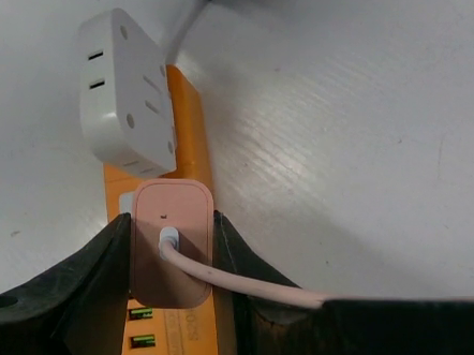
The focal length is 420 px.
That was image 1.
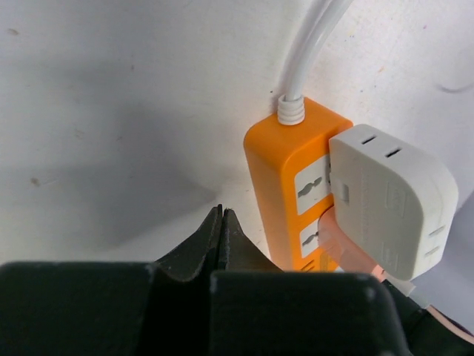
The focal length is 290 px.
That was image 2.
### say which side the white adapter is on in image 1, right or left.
left

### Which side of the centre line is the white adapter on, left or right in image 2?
right

